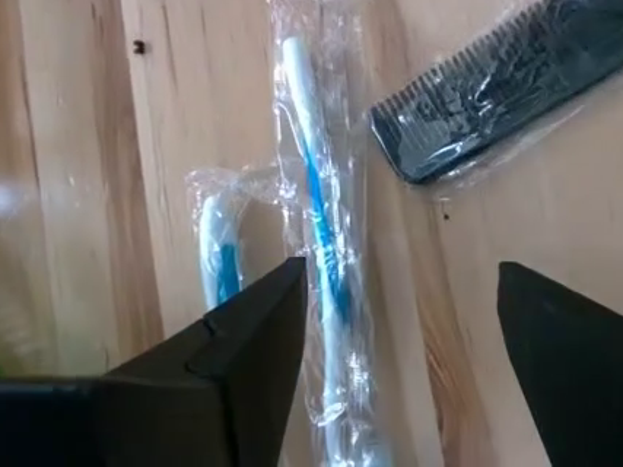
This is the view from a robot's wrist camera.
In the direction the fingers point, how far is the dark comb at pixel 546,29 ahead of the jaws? 6.1 cm
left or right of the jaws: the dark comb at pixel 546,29 right
